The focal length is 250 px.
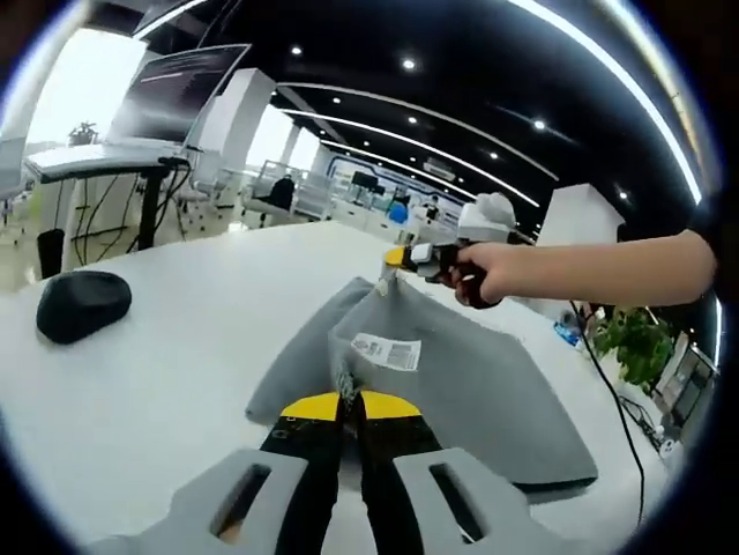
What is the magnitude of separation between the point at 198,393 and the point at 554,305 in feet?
10.679

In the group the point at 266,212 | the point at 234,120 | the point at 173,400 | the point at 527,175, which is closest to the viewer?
the point at 173,400

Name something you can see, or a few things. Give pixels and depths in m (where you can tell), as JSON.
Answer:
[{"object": "black mouse", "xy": [81, 305]}, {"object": "grey towel", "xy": [462, 387], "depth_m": 0.230}, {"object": "white label", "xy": [386, 350]}, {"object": "white table", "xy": [173, 370], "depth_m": 0.123}, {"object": "plant", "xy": [629, 338]}]

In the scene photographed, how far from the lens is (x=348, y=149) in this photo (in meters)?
5.393

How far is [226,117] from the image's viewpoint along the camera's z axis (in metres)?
2.940

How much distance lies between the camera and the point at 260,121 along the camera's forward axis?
3.520 metres

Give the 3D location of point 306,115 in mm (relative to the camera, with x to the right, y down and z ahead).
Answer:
(-1295, -3945, 4758)

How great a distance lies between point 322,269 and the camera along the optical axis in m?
0.423

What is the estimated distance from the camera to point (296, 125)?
510.1 centimetres

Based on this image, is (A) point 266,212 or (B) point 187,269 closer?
(B) point 187,269

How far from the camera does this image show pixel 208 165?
2.409 metres

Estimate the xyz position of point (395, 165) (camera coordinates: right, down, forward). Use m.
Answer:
(0.832, -2.782, 5.433)

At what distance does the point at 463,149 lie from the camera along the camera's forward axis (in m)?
4.132

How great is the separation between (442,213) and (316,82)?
13.428 ft

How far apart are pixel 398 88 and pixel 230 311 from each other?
4105 mm

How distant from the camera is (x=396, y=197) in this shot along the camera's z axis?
18.487 feet

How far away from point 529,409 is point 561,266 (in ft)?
0.630

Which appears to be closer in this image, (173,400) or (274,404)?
(173,400)
